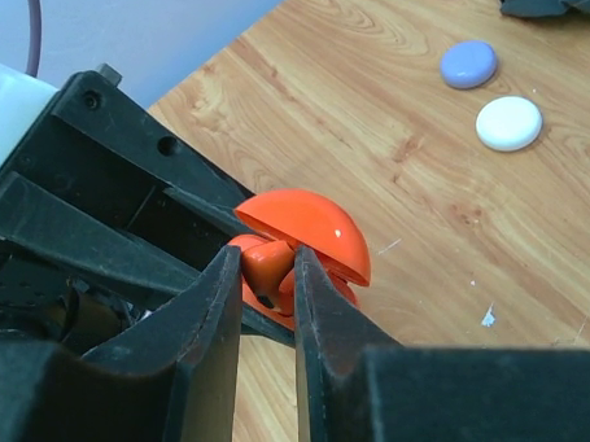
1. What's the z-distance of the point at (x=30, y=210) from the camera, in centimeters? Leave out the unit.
17.5
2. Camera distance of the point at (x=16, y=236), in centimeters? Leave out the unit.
17.3
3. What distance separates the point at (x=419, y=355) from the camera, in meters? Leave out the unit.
0.035
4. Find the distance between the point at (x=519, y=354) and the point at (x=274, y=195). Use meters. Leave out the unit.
0.121
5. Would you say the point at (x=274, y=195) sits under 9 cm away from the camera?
No
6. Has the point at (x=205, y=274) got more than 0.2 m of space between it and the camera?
No
